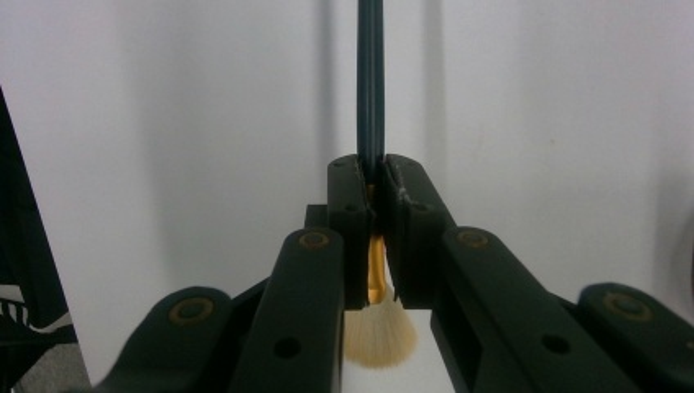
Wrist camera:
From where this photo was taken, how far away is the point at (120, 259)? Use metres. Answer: approx. 0.166 m
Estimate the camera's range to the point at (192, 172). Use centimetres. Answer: approx. 15.9 cm
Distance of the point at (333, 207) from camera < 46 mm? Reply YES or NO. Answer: NO
